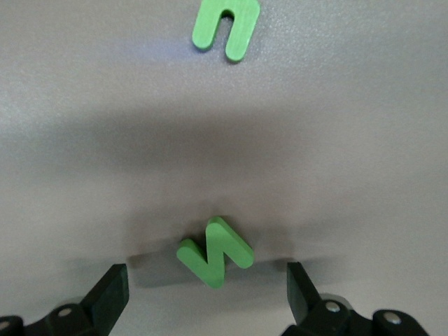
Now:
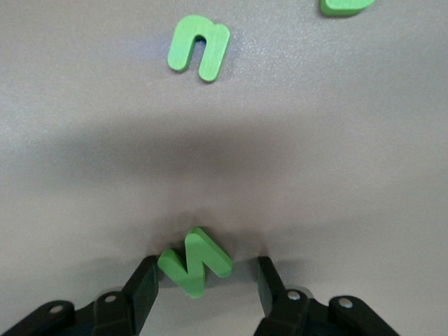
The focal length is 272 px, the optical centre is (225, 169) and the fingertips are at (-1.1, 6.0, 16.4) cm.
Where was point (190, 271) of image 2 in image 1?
[210, 262]
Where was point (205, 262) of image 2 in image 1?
[226, 253]
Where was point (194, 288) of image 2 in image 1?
[214, 279]
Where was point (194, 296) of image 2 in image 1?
[213, 287]
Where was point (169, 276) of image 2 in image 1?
[188, 267]
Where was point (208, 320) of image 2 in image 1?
[226, 311]
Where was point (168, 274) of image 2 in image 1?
[187, 264]
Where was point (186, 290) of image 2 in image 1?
[205, 280]
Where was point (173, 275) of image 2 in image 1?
[192, 265]
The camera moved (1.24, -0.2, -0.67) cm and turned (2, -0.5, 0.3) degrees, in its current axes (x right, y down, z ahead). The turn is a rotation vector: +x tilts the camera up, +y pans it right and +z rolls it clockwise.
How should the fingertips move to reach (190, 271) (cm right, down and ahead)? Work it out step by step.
Match in image 1: (210, 262)
Lens distortion: small
With the camera's turn undone = (210, 262) rotated by (-2, 0.5, -0.3) degrees = (213, 273)
Shift in x = 213 − 190 = 23 px
Pixels from centre = 213 − 225 = -12 px
Depth = (focal length × move right − pixels from centre × move ahead) ÷ shift = (272 × 1.24 − (-12) × (-0.67)) ÷ 23 = (337.28 − 8.04) ÷ 23 = 329.24 ÷ 23 = 14.3 cm
Right of the camera = (x − centre x) × depth ÷ focal length = (190 − 225) × 14.3 ÷ 272 = -1.8 cm
Down from the camera = (y − centre y) × depth ÷ focal length = (271 − 169) × 14.3 ÷ 272 = 5.4 cm
From the fingertips = (right, down, depth) − fingertips = (-1.8, 5.4, 14.3) − (-1.1, 6.0, 16.4) = (-0.7, -0.6, -2.1) cm
Would the fingertips close on that exact spot? yes
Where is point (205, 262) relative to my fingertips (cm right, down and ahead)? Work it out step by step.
Match in image 1: (226, 253)
Lens distortion: small
With the camera's turn undone = (226, 253) rotated by (-2, 0.5, -0.3) degrees = (229, 264)
Shift in x = 229 − 205 = 24 px
Pixels from centre = 229 − 225 = 4 px
Depth = (focal length × move right − pixels from centre × move ahead) ÷ shift = (272 × 1.24 − 4 × (-0.67)) ÷ 24 = (337.28 − (-2.68)) ÷ 24 = 339.96 ÷ 24 = 14.2 cm
Right of the camera = (x − centre x) × depth ÷ focal length = (205 − 225) × 14.2 ÷ 272 = -1.0 cm
Down from the camera = (y − centre y) × depth ÷ focal length = (262 − 169) × 14.2 ÷ 272 = 4.9 cm
From the fingertips = (right, down, depth) − fingertips = (-1.0, 4.9, 14.2) − (-1.1, 6.0, 16.4) = (0.1, -1.1, -2.2) cm
Would the fingertips close on that exact spot? maybe
